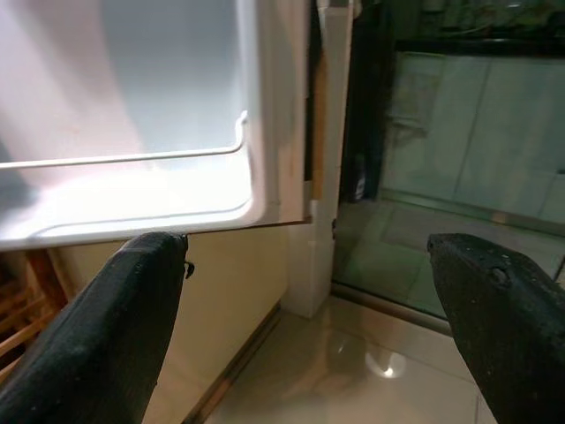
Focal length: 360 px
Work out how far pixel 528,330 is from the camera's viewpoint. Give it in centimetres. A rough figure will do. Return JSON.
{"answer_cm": 6}
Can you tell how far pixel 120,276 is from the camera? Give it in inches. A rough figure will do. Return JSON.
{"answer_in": 3}
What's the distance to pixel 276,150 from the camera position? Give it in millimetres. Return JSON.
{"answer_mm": 265}
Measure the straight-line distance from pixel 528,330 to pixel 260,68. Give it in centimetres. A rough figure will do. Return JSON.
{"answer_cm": 20}
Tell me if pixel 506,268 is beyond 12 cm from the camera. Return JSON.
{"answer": false}
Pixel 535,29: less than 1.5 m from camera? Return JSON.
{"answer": true}
